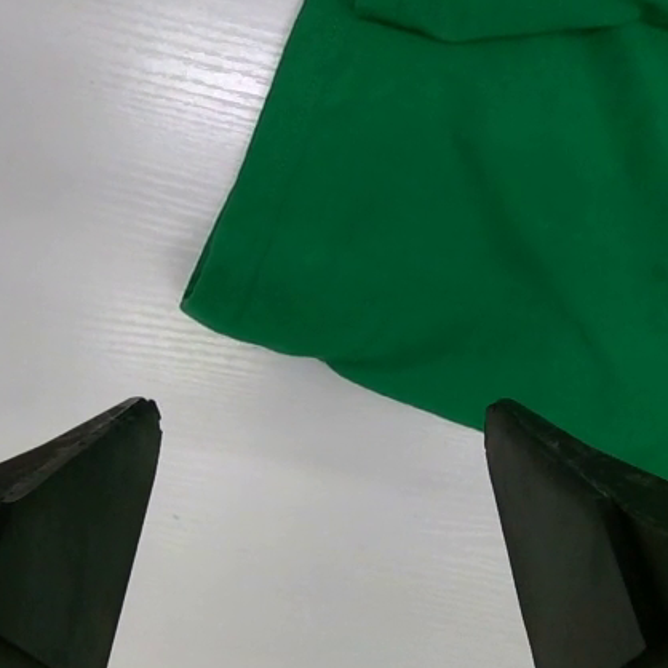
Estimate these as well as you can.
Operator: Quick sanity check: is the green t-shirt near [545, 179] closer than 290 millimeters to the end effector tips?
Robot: Yes.
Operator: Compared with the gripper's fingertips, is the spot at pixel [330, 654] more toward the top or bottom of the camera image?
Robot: Bottom.
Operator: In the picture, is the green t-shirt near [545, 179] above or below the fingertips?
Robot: Above.
